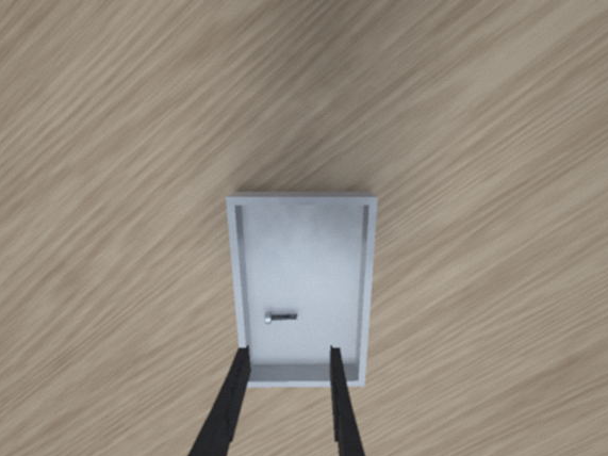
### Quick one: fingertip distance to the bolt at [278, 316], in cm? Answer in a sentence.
Distance from the claw tips to the bolt at [278, 316] is estimated at 9.8 cm.

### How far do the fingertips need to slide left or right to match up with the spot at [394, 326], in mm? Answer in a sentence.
Centering the tool tip on the spot at [394, 326] calls for a sideways translation of 76 mm to the right.

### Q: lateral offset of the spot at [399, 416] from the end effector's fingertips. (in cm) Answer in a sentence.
Laterally, the spot at [399, 416] lies away from the gripper tips by 8.8 cm to the right.

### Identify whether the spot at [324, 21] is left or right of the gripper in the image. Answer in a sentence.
The spot at [324, 21] lies to the gripper's right.

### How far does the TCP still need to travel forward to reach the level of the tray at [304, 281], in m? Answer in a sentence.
Projected onto the approach axis, the distance from the fingertips to the tray at [304, 281] comes to 0.097 m.

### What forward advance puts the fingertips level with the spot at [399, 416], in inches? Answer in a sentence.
The forward distance from the fingertips along the approach axis to the spot at [399, 416] is 3.9 in.

